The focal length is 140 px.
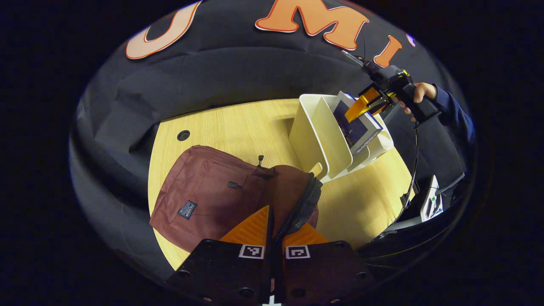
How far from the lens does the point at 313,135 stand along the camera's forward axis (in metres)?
0.314

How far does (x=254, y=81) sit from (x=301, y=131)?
26.3cm

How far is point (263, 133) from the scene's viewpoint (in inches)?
18.74

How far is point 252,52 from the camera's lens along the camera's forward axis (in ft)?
0.927

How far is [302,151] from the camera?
393 mm

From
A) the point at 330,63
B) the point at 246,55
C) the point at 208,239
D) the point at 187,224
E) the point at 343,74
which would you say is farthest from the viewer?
the point at 343,74

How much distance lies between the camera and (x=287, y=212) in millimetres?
112

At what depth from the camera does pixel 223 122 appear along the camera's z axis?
48.3 cm

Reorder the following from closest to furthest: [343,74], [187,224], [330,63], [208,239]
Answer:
[208,239] → [187,224] → [330,63] → [343,74]

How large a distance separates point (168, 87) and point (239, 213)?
471 mm

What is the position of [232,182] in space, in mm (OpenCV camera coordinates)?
(-91, 75, 308)

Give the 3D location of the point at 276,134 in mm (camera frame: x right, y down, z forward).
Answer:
(22, -82, 479)

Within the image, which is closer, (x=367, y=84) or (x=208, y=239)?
(x=208, y=239)

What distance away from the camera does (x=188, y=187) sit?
273 mm

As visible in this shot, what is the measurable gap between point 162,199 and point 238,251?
29.4 centimetres

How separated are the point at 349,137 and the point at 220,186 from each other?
1.227 feet

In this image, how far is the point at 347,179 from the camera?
1.371 ft

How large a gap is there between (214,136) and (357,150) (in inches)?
18.06

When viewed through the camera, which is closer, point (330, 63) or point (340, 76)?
point (330, 63)

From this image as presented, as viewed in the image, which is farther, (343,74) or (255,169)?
(343,74)

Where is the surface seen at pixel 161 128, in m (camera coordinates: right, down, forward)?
(-0.466, -0.128, 0.431)

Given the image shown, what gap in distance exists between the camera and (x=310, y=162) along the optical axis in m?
0.361

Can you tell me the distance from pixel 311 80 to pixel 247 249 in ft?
1.968
